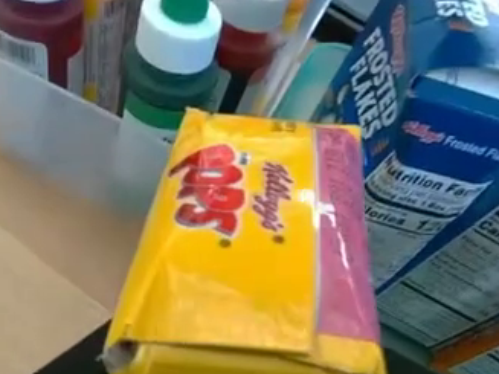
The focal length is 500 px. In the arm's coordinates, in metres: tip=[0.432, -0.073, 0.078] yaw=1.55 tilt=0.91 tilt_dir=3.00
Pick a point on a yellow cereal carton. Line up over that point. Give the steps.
Yellow cereal carton: at (251, 272)
Spot straight below the gripper: (227, 337)
Offset right in the image ≈ -0.006 m (measured in the arm's xy plane; from this camera angle, the point appears right of the landing spot)
Offset up in the image ≈ -0.004 m
Image right, in the arm's axes = (cos(yaw), sin(yaw)) = (cos(1.55), sin(1.55)) = (0.021, 1.000)
Image up, in the arm's axes = (-sin(yaw), cos(yaw)) = (-1.000, 0.021)
Move = offset right * image right + offset up * image up = -0.006 * (0.021, 1.000) + (-0.004) * (-1.000, 0.021) = (0.004, -0.006) m
Goal = tip + move = (0.432, -0.073) + (0.004, -0.006) = (0.436, -0.079) m
Length of the move = sqrt(0.004^2 + (-0.006)^2) = 0.007 m
Lined up already (within 0.02 m)? 0.007 < 0.02, so yes
